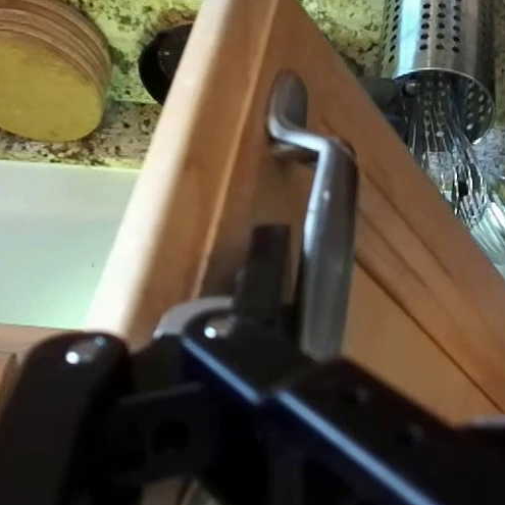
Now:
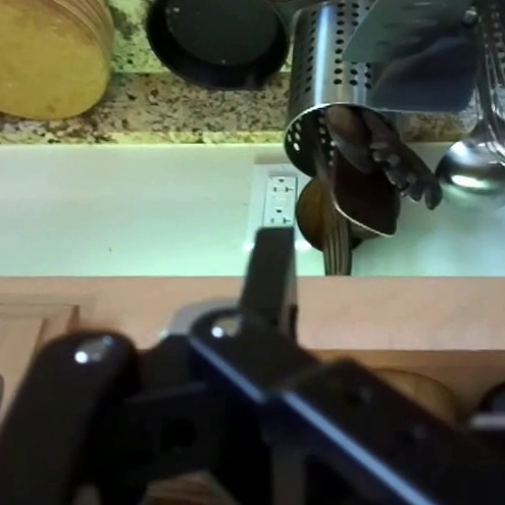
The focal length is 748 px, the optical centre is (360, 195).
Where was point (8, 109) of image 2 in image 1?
[17, 131]
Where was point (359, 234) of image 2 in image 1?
hidden
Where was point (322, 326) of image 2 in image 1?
hidden
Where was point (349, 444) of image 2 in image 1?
on the gripper
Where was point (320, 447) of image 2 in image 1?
on the gripper
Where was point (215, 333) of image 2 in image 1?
on the gripper
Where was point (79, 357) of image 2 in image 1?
on the gripper
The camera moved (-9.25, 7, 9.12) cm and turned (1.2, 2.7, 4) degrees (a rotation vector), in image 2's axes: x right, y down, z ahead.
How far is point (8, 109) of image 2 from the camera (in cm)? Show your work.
In image 1: (17, 131)
Lens distortion: small
Corrected for the turn = (17, 131) rotated by (-1.2, -2.7, -4) degrees = (-29, 171)
Shift in y = 171 − 109 = 62 px
Pixels from centre = 171 − 195 = -24 px
Depth = (focal length × move down − pixels from centre × move ahead) / shift = (748 × 7 − (-24) × 9.12) / 62 = (5236 − (-218.88)) / 62 = 5454.88 / 62 = 88.0 cm
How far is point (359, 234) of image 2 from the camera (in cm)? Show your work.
In image 1: hidden, so can't triangulate
Depth by eye ≈ 74.7 cm
